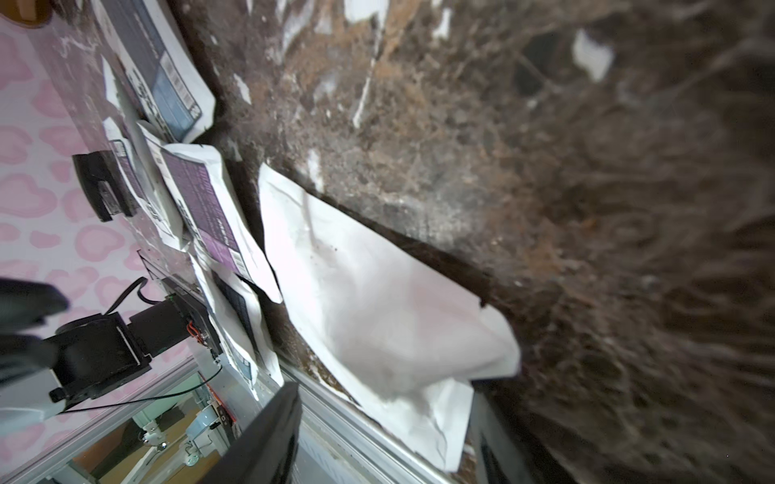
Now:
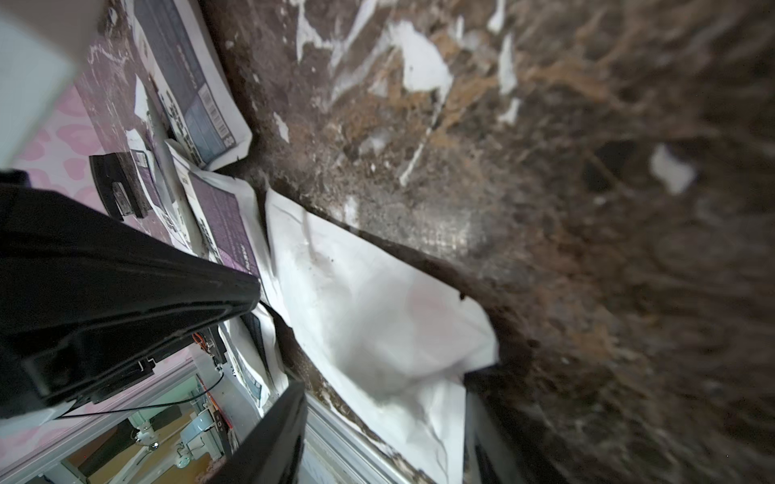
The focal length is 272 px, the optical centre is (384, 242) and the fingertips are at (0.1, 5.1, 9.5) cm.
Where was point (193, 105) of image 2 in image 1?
[158, 79]
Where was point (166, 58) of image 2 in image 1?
[126, 30]
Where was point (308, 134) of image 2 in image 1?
[266, 90]
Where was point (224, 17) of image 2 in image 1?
out of view
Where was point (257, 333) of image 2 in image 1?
[243, 312]
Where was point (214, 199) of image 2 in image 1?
[186, 173]
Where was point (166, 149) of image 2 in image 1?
[138, 130]
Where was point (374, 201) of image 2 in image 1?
[333, 150]
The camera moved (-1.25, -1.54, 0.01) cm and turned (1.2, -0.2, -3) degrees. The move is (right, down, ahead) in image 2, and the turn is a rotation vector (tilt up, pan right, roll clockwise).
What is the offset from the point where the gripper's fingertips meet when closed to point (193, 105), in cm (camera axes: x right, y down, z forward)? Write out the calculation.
In image 1: (158, 79)
Lens distortion: small
Without the rotation = (158, 79) rotated by (-1.2, 0.2, 3) degrees = (171, 76)
Parallax in y = 76 - 105 = -29 px
Pixels from centre = 76 - 242 = -166 px
Depth = (focal length * move down - pixels from centre * move ahead) / parallax = (272 * (-1.54) - (-166) * 0.01) / (-29) = (-418.88 - (-1.66)) / (-29) = -417.22 / (-29) = 14.4 cm
Right of the camera: about -10.2 cm
Down from the camera: about -6.8 cm
From the fingertips = (right, down, depth) - fingertips = (-10.2, -6.8, 14.4) - (0.1, 5.1, 9.5) = (-10.3, -11.9, 4.9) cm
Between the fingers? no
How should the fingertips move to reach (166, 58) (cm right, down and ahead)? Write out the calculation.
In image 1: (126, 30)
Lens distortion: small
Without the rotation = (126, 30) rotated by (-1.2, 0.2, 3) degrees = (143, 27)
Parallax in y = 27 - 58 = -31 px
Pixels from centre = 27 - 242 = -215 px
Depth = (focal length * move down - pixels from centre * move ahead) / parallax = (272 * (-1.54) - (-215) * 0.01) / (-31) = (-418.88 - (-2.15)) / (-31) = -416.73 / (-31) = 13.4 cm
Right of the camera: about -10.8 cm
Down from the camera: about -8.5 cm
From the fingertips = (right, down, depth) - fingertips = (-10.8, -8.5, 13.4) - (0.1, 5.1, 9.5) = (-10.9, -13.6, 3.9) cm
Between the fingers? no
